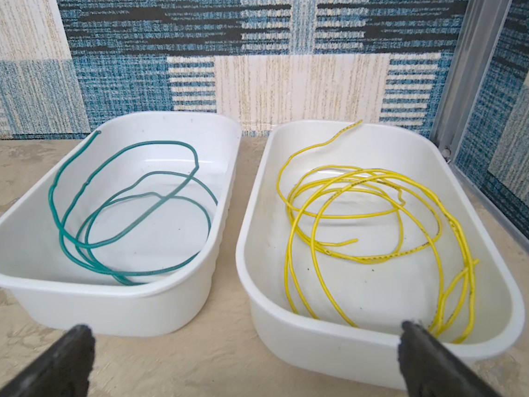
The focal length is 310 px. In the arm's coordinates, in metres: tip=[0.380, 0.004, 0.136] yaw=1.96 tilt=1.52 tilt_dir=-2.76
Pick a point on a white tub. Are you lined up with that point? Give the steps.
White tub: at (393, 288)
Spot straight below the gripper: below the image
Gap right in the image ≈ 0.117 m
Gap up in the image ≈ 0.114 m
Image right, in the arm's axes = (cos(yaw), sin(yaw)) = (cos(1.96), sin(1.96)) = (-0.379, 0.925)
Image up, in the arm's axes = (-sin(yaw), cos(yaw)) = (-0.925, -0.379)
Move = gap right × image right + gap up × image up = 0.117 × (-0.379, 0.925) + 0.114 × (-0.925, -0.379) = (-0.150, 0.065) m
Goal = tip + move = (0.380, 0.004) + (-0.150, 0.065) = (0.230, 0.069) m
Distance to move = √((-0.150)² + 0.065²) = 0.163 m
Lined up (within 0.02 m)? 0.163 ≥ 0.02, so no
